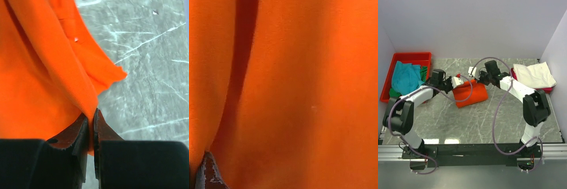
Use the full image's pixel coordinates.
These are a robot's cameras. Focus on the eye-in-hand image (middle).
> What depth would a depth sensor at the camera report for the spot at (334, 15)? Answer in mm. Format: JSON
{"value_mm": 216}
> Find the distance between the orange cloth seen at (301, 63) and the camera. Answer in mm. Format: JSON
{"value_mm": 214}
> Tell me the distance from the camera to the spot at (263, 123). Answer in mm. Format: JSON
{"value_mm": 210}
> How far does the camera sit from the spot at (350, 60)? Answer in mm. Format: JSON
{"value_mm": 214}
